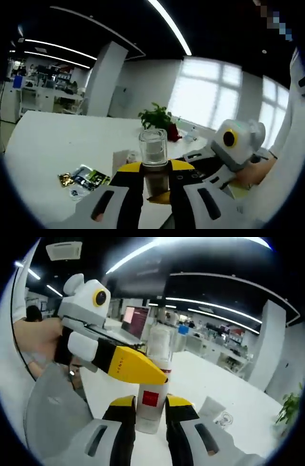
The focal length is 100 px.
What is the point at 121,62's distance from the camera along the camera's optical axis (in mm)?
2836

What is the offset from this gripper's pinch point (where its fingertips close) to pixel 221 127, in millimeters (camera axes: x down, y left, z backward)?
(-29, -109, -10)

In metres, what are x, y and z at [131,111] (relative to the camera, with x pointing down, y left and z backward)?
(-0.083, 0.761, -3.329)

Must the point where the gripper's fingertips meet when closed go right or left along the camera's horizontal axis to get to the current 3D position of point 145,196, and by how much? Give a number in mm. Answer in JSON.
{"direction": "left", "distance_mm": 32}

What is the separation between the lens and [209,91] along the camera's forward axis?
87.25 inches

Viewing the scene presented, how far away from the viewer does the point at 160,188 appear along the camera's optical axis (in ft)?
0.341

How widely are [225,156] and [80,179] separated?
451mm

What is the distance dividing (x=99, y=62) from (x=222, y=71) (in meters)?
3.506

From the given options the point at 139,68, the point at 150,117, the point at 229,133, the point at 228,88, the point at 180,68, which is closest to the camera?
the point at 229,133

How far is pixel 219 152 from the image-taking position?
13.4 centimetres

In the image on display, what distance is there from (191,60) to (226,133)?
3009 mm

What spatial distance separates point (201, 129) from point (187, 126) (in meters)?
0.359

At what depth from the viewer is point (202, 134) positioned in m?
2.194

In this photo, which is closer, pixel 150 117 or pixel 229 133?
pixel 229 133

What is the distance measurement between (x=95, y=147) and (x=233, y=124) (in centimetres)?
64.2

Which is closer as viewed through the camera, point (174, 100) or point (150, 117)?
point (150, 117)

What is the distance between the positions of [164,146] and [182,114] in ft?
8.391

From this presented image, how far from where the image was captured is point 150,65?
124.90 inches

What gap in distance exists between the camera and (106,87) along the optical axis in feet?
9.084

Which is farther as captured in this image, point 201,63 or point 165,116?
point 201,63

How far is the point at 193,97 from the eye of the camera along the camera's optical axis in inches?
95.80

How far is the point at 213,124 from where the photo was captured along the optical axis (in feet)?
6.931

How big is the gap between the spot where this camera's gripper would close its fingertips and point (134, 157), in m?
0.217

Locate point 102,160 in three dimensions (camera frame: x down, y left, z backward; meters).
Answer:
(0.236, 0.268, -0.428)

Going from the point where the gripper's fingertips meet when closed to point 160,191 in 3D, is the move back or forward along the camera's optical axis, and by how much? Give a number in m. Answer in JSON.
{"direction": "back", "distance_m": 0.019}

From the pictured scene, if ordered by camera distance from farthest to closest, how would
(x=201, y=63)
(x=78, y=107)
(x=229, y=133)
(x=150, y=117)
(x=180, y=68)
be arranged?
(x=180, y=68)
(x=201, y=63)
(x=78, y=107)
(x=150, y=117)
(x=229, y=133)

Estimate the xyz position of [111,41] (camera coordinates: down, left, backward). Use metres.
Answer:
(-2.208, 1.315, -2.277)
